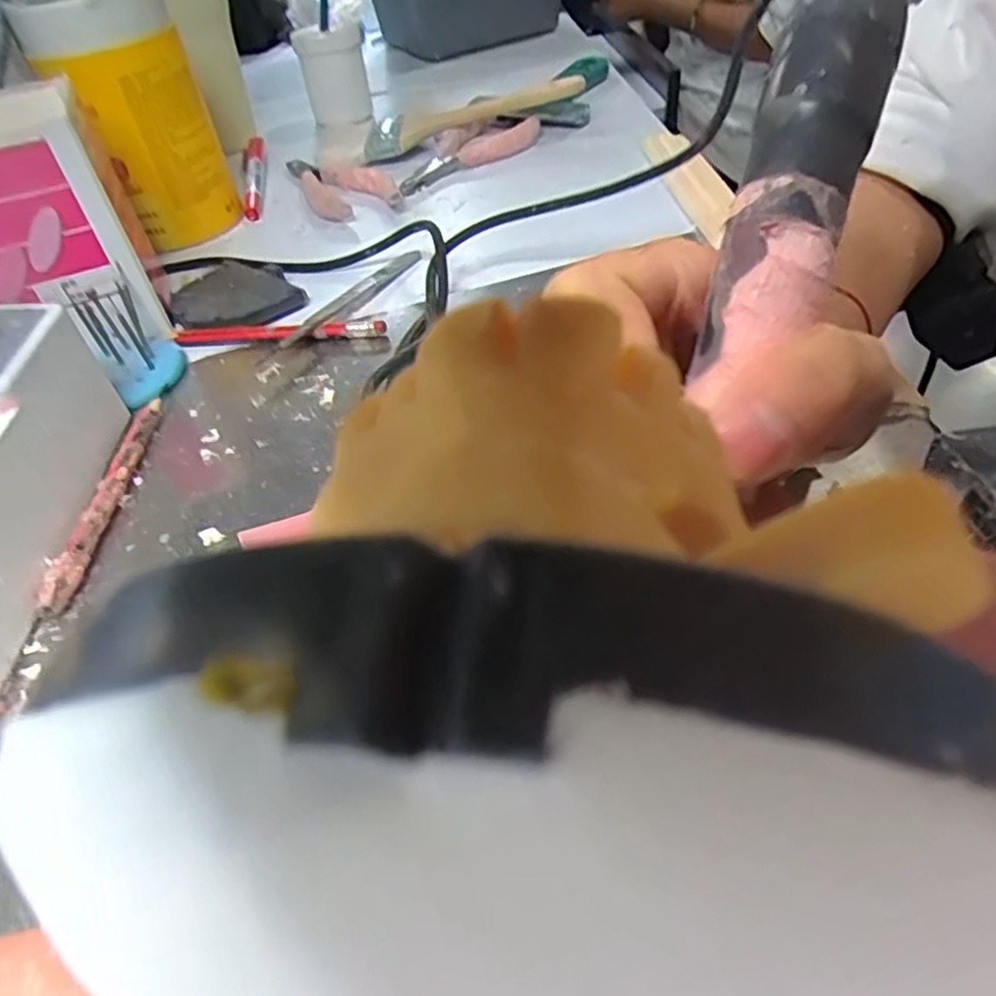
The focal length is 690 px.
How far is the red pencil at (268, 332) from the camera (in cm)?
34.6
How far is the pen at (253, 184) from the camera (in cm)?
50.7
